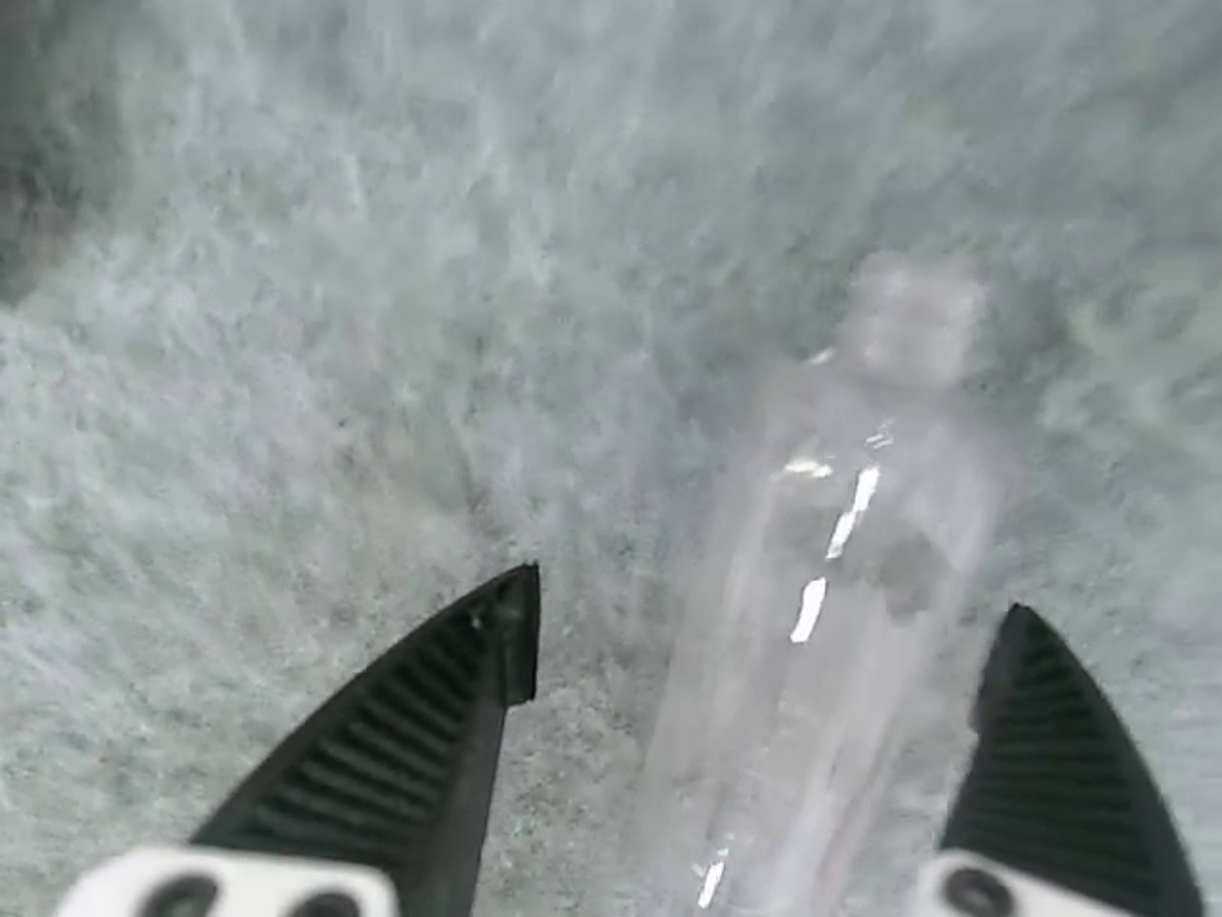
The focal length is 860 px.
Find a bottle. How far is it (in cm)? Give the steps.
Position in the image: (825, 597)
Edges: (704, 561), (939, 641)
Span in the image = √((939 − 704)² + (641 − 561)²) = 248 px
True span ≈ 5.0 cm
Distance = focal length × true span / span in the image = 860 × 5.0 / 248 = 17.3 cm
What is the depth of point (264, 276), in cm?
14.6
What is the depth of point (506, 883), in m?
0.20
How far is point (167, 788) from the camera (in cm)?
18.8
